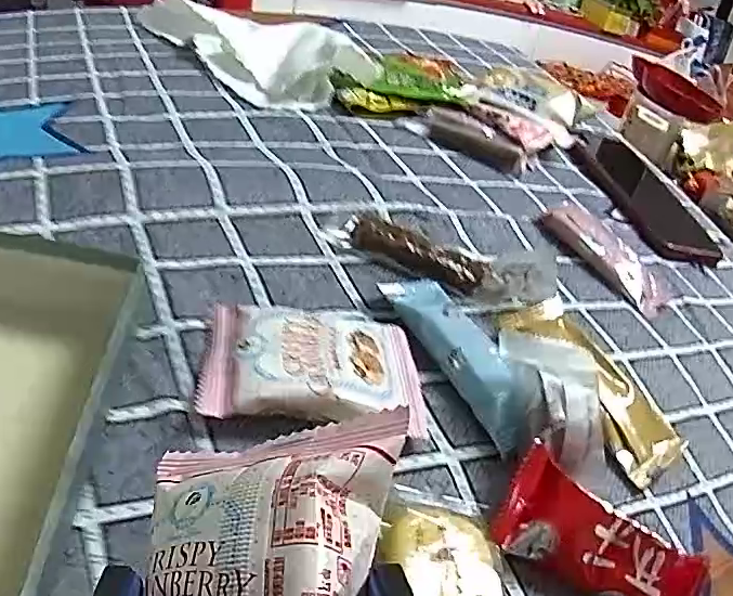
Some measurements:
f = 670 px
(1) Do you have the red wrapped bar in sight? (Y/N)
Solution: Y
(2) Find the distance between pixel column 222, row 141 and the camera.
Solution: The camera is 37.8 cm from pixel column 222, row 141.
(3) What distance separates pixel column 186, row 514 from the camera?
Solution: 11.3 cm from the camera.
